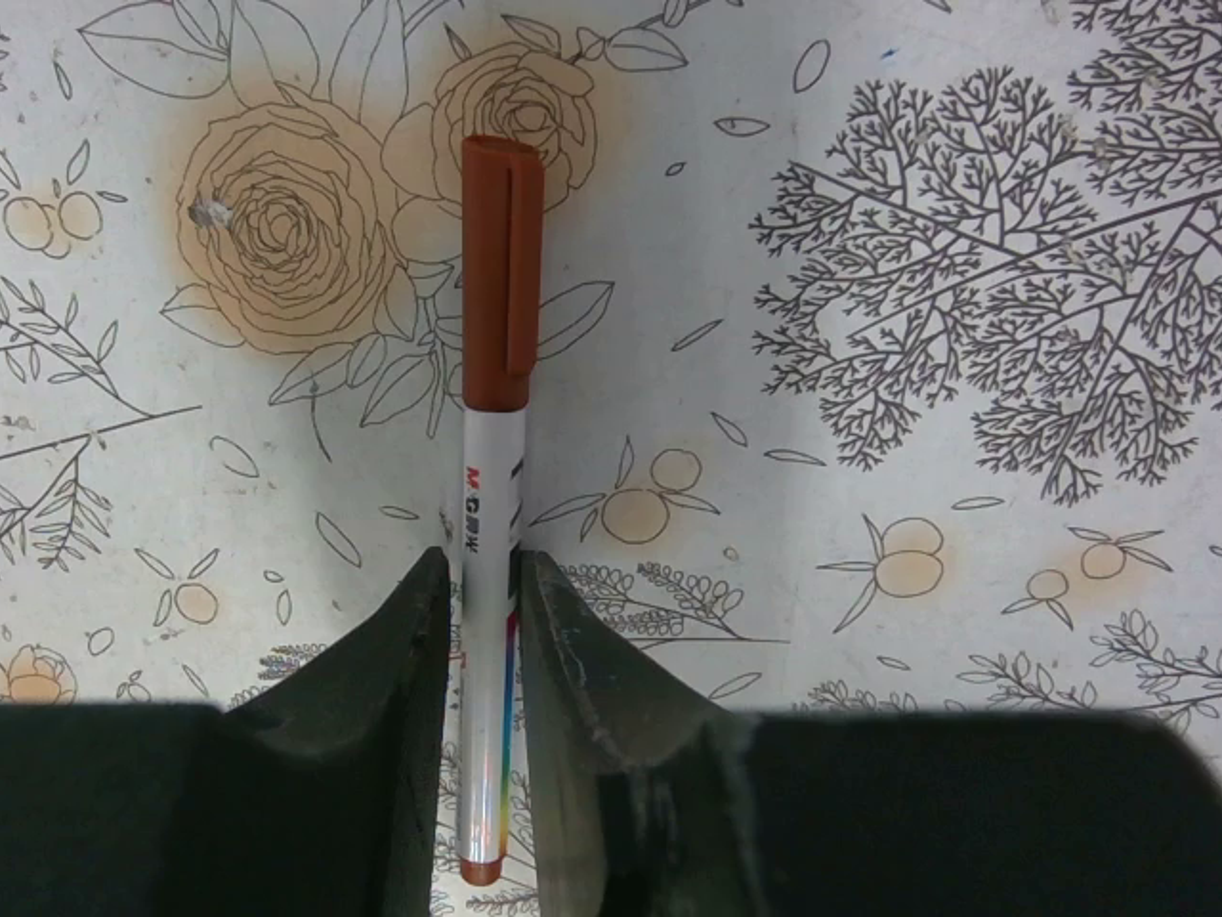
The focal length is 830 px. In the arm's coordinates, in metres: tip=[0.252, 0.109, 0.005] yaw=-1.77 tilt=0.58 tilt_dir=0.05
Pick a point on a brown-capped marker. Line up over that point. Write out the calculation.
Brown-capped marker: pixel (497, 287)
Spot straight below the gripper: (488, 569)
Error right in the image ≈ 0.003 m
Error up in the image ≈ 0.051 m
Image right, in the arm's axes = (cos(yaw), sin(yaw)) = (cos(-1.77), sin(-1.77)) = (-0.198, -0.980)
Image up, in the arm's axes = (-sin(yaw), cos(yaw)) = (0.980, -0.198)
Move = error right × image right + error up × image up = 0.003 × (-0.198, -0.980) + 0.051 × (0.980, -0.198) = (0.049, -0.013) m
New position = tip + move = (0.252, 0.109) + (0.049, -0.013) = (0.301, 0.096) m
Distance to move = √(0.049² + (-0.013)²) = 0.051 m
Lined up before moving (within 0.02 m)? 0.051 ≥ 0.02, so no
